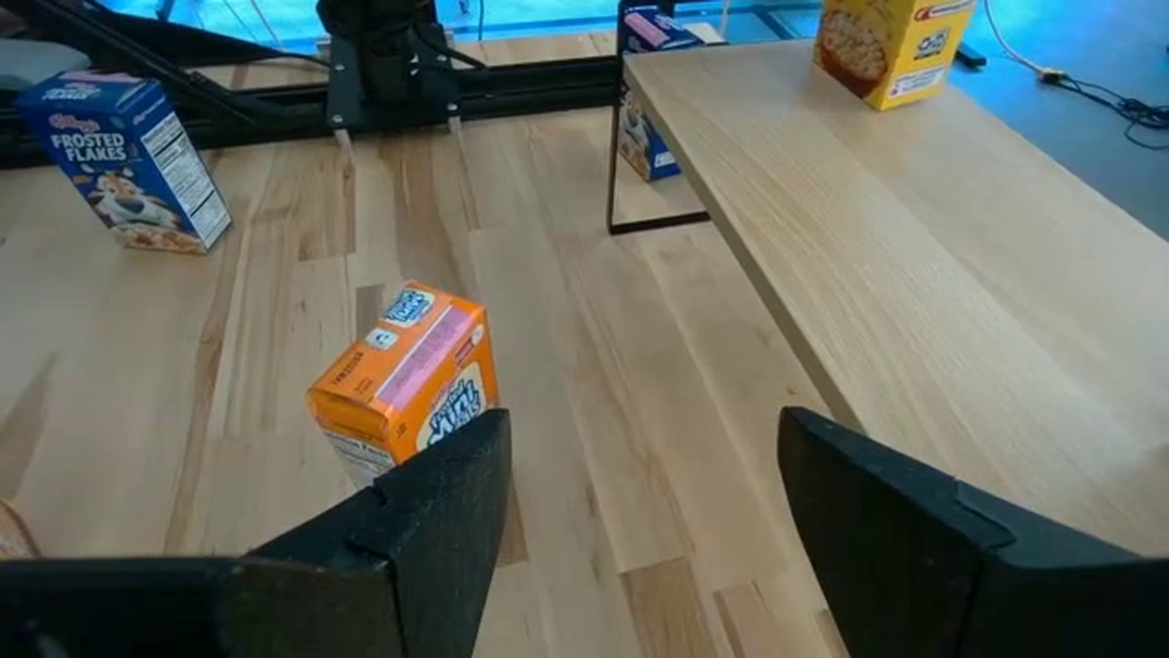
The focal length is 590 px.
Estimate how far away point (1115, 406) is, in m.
0.211
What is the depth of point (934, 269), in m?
0.257
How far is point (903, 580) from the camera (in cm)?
7.0
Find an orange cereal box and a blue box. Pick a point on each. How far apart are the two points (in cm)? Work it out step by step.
Orange cereal box: at (886, 39), depth ≈ 32.8 cm
Blue box: at (654, 35), depth ≈ 46.3 cm
Gap across the image ≈ 13.5 cm
Depth gap = 46.3 − 32.8 = 13.5 cm
Straight-line distance = √(gap across the image² + depth gap²) = √(13.5² + 13.5²) = 19.1 cm
